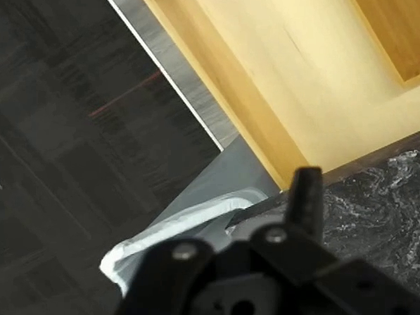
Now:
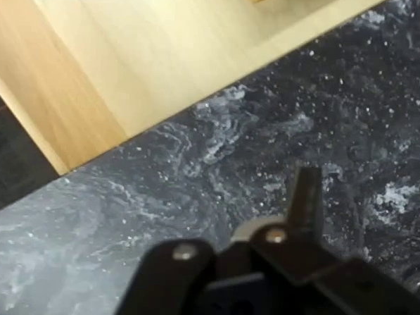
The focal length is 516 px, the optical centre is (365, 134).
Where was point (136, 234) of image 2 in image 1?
[346, 224]
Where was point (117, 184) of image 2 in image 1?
[339, 198]
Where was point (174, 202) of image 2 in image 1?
[371, 207]
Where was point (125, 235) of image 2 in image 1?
[340, 224]
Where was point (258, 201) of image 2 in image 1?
[419, 207]
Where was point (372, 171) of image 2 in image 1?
out of view
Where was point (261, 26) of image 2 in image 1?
[394, 88]
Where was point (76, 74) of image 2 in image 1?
[272, 117]
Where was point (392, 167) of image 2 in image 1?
out of view
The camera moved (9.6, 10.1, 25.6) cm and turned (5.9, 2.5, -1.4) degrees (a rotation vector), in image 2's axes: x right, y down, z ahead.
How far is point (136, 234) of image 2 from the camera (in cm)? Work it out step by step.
Same point in image 1: (346, 224)
Lens distortion: small
With the camera's turn undone = (346, 224) rotated by (-5.9, -2.5, 1.4) degrees = (320, 279)
Parallax in x = 320 - 136 = 184 px
Pixels from centre = 320 - 365 = -45 px
Depth = (focal length · move right - pixels from centre · move ahead) / parallax = (516 · 9.6 - (-45) · 25.6) / 184 = (4953.6 - (-1152)) / 184 = 6105.6 / 184 = 33.2 cm
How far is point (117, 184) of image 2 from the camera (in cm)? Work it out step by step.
Same point in image 1: (339, 198)
Lens distortion: small
With the camera's turn undone = (339, 198) rotated by (-5.9, -2.5, 1.4) degrees = (313, 252)
Parallax in x = 313 - 117 = 196 px
Pixels from centre = 313 - 365 = -52 px
Depth = (focal length · move right - pixels from centre · move ahead) / parallax = (516 · 9.6 - (-52) · 25.6) / 196 = (4953.6 - (-1331.2)) / 196 = 6284.8 / 196 = 32.1 cm
